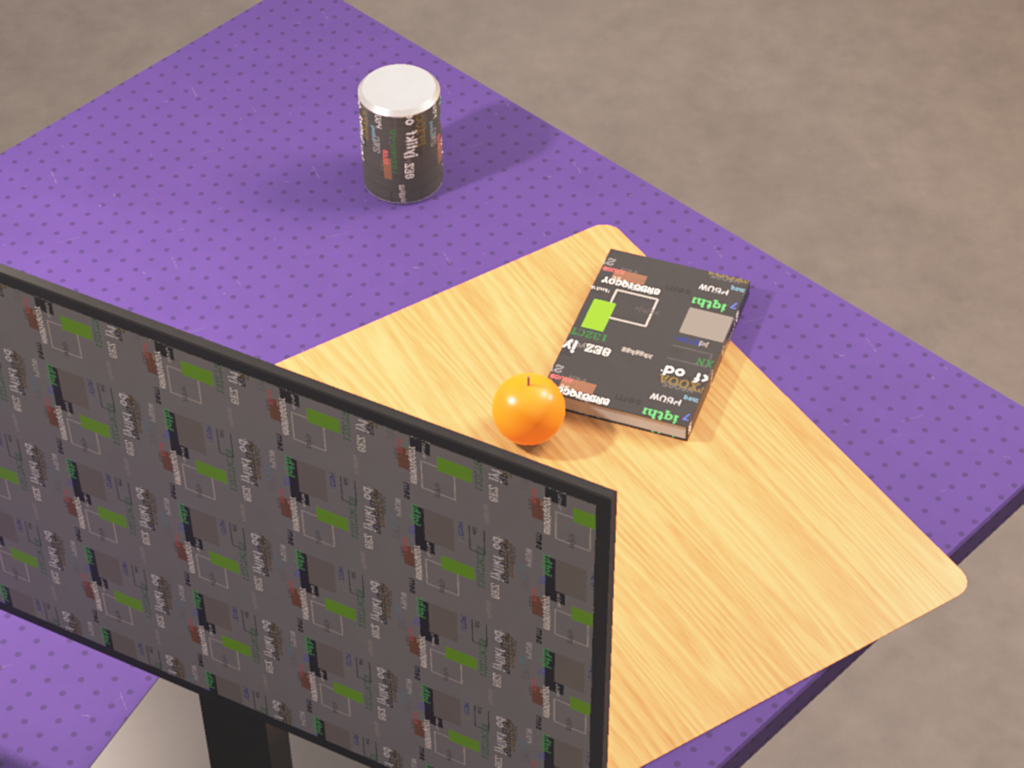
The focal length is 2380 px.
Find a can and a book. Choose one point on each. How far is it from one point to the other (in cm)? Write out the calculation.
Can: pixel (401, 133), depth ≈ 212.4 cm
Book: pixel (648, 343), depth ≈ 203.1 cm
Gap across the image ≈ 28.7 cm
Depth gap = 212.4 - 203.1 = 9.3 cm
Straight-line distance = √(gap across the image² + depth gap²) = √(28.7² + 9.3²) = 30.2 cm
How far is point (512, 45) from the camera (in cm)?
384.3
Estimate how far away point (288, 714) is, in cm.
160.8
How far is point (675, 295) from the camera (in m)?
2.073
